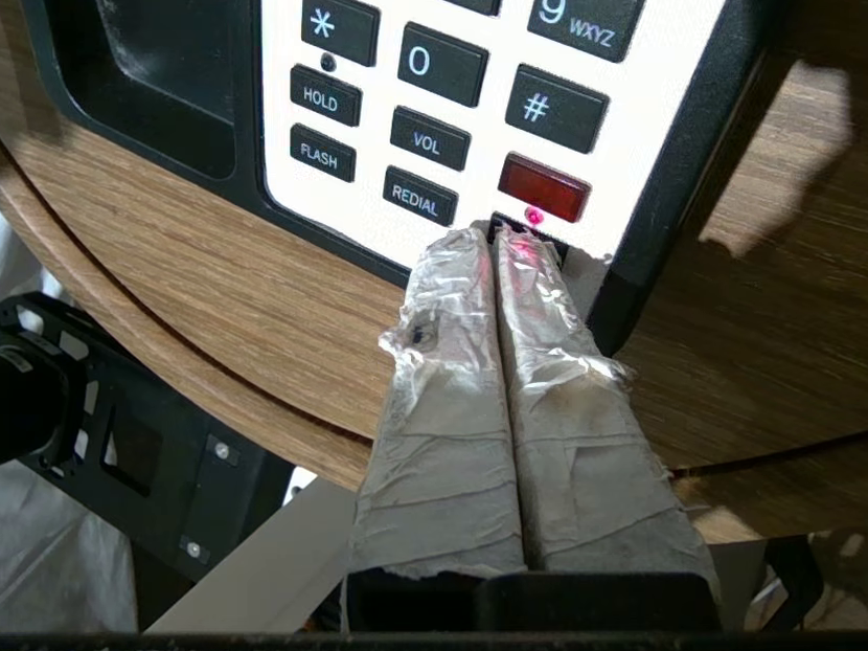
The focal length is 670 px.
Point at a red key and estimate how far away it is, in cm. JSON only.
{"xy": [544, 186], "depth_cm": 10.6}
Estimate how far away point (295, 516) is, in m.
0.385
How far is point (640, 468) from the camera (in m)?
0.081
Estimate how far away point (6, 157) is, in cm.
23.8
